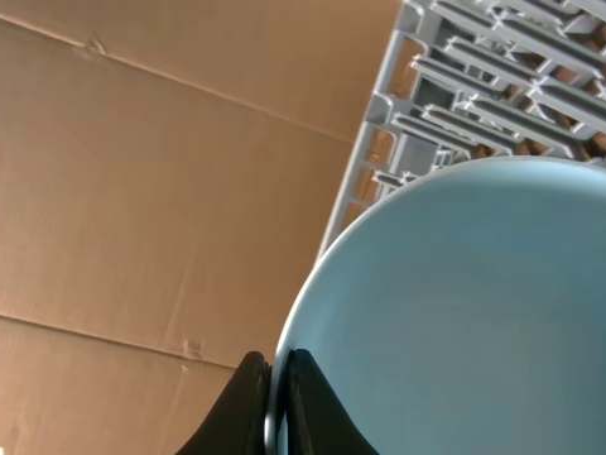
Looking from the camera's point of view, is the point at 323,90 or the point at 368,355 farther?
the point at 323,90

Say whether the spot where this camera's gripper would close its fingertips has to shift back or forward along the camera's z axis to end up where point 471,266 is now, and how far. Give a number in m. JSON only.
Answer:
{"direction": "forward", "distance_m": 0.020}

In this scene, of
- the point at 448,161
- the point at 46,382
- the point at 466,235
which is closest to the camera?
the point at 466,235

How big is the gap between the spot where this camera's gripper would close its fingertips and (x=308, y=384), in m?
0.02

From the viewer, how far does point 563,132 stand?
29.2 centimetres

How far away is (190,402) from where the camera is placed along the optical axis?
612mm

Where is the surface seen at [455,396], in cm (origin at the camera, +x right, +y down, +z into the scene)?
(4.3, 4.8, 12.1)

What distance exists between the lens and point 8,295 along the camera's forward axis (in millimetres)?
521

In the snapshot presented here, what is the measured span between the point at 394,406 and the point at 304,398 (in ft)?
0.19

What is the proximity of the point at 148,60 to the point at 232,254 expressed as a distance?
0.947ft

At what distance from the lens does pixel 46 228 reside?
522mm

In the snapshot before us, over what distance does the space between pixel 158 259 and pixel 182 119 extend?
19.8cm

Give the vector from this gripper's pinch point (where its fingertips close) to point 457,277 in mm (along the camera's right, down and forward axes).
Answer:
(50, -20, 21)

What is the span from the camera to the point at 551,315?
12.0 centimetres

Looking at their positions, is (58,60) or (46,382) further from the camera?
(46,382)

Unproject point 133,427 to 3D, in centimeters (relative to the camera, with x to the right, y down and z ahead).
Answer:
(-25.6, 30.1, 59.5)

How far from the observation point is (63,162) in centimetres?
51.6

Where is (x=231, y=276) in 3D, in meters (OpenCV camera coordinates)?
(-0.106, 0.071, 0.600)

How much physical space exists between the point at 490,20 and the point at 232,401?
42.1cm

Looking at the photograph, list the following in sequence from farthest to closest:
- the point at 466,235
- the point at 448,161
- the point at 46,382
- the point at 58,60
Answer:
the point at 46,382
the point at 58,60
the point at 448,161
the point at 466,235

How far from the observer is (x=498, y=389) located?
0.12 m

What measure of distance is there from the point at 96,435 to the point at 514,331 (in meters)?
0.65

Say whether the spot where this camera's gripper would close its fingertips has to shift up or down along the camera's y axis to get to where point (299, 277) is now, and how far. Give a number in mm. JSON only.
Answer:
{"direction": "down", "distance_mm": 42}

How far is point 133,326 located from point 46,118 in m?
0.30

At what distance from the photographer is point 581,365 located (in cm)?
12.1

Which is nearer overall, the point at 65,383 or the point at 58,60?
the point at 58,60

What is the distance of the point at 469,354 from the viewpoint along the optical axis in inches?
4.76
